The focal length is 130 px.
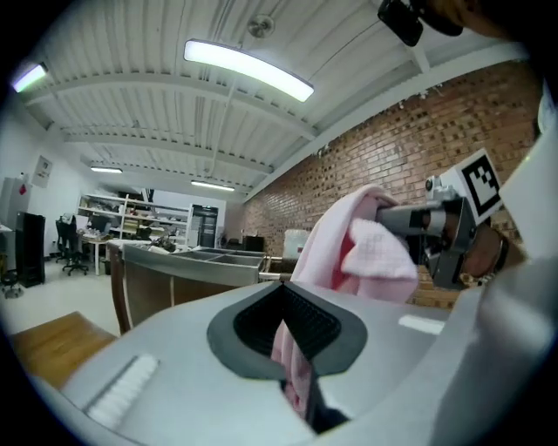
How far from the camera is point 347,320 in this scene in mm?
52

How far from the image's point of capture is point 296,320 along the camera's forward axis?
0.086m

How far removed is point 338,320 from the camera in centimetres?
5.4

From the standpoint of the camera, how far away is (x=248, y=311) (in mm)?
66

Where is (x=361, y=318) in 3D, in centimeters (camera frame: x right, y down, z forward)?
(4.2, 5.3, 5.2)

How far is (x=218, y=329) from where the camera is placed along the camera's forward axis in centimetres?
4.7

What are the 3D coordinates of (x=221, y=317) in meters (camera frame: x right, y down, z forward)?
(-0.032, 0.053, 0.056)

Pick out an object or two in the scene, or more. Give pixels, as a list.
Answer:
- white ribbed ceiling (174, 104)

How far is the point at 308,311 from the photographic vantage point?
0.077 metres

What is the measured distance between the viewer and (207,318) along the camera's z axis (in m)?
0.054

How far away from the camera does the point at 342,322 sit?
5.2 centimetres
